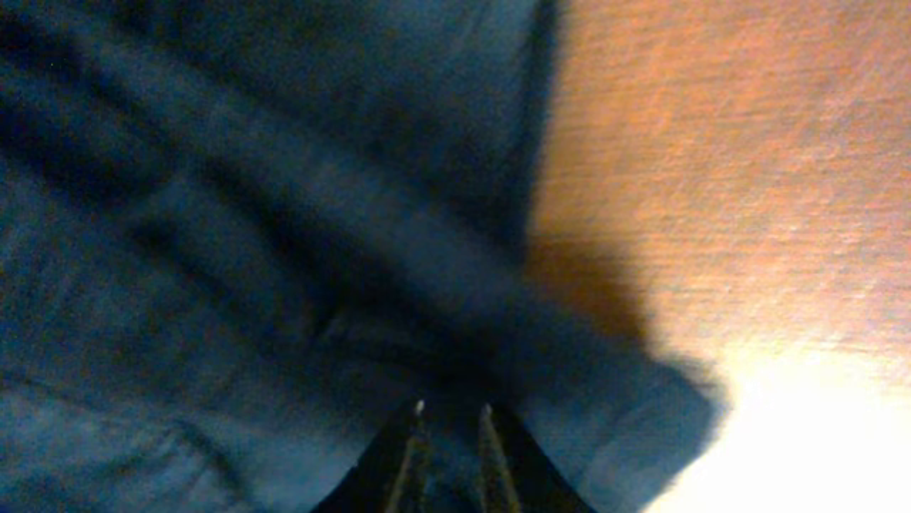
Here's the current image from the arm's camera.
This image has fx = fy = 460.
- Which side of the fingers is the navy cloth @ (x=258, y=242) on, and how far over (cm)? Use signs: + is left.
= +5.3
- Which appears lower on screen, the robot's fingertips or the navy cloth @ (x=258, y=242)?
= the robot's fingertips
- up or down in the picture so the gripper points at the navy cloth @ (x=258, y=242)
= up
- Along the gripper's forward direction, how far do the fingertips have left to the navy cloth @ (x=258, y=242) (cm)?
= 4.4
